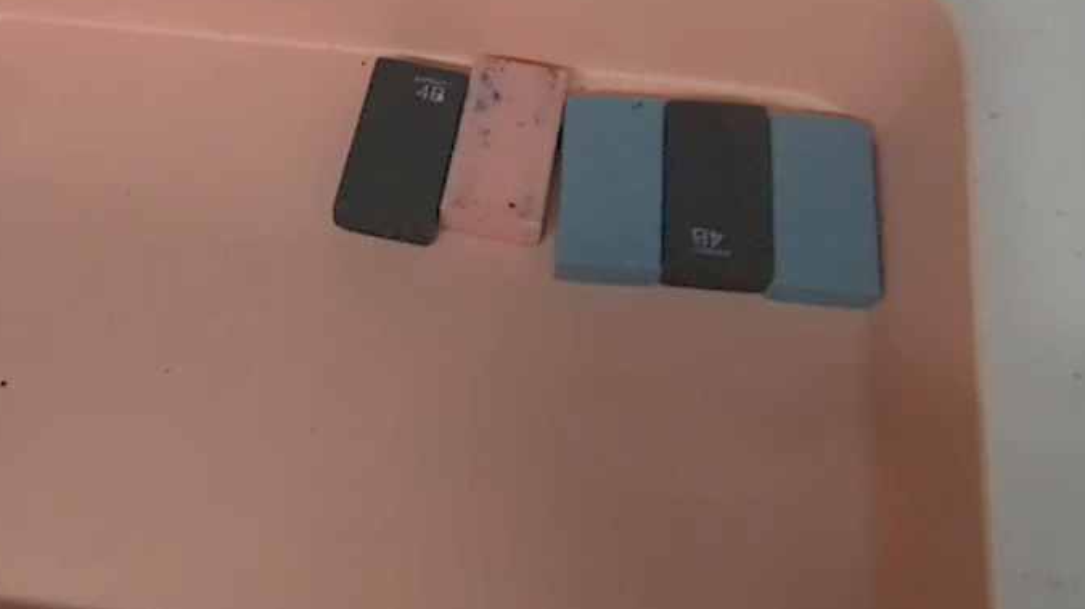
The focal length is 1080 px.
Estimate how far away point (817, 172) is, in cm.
26.1
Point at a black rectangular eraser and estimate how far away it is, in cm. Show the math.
Pixel: (418, 98)
Edges: (382, 236), (418, 63)
Size in the image = √((418 - 382)² + (236 - 63)²) = 177 px
Physical size ≈ 4.6 cm
Distance = focal length · physical size / size in the image = 1080 · 4.6 / 177 = 28.1 cm
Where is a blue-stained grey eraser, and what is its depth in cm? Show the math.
Pixel: (611, 126)
Edges: (608, 283), (610, 97)
Size in the image = √((610 - 608)² + (283 - 97)²) = 186 px
Physical size ≈ 4.7 cm
Distance = focal length · physical size / size in the image = 1080 · 4.7 / 186 = 27.3 cm
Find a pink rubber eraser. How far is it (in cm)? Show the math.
Pixel: (515, 92)
Edges: (488, 237), (522, 62)
Size in the image = √((522 - 488)² + (237 - 62)²) = 178 px
Physical size ≈ 4.6 cm
Distance = focal length · physical size / size in the image = 1080 · 4.6 / 178 = 27.9 cm
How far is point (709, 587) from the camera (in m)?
0.237
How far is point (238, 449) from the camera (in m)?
0.254
